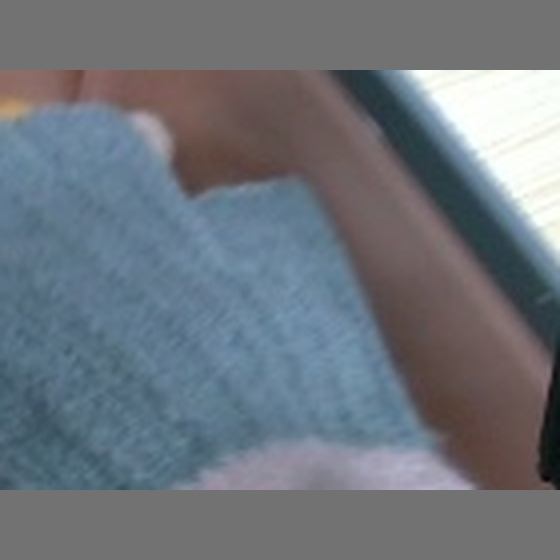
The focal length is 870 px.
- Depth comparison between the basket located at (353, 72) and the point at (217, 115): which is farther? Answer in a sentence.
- The point at (217, 115) is farther.
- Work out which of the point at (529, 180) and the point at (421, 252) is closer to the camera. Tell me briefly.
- The point at (421, 252), it seems.
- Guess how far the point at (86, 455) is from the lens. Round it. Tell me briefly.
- Depth: 16 centimetres.
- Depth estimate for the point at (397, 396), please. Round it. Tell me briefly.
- About 18 centimetres.
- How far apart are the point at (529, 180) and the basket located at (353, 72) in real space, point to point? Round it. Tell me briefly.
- Close to 13 centimetres.
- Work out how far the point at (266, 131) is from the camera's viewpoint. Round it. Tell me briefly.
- Maybe 19 centimetres.
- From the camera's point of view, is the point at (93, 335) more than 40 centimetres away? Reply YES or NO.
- NO.
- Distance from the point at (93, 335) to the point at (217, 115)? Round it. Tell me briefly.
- Just about 6 centimetres.
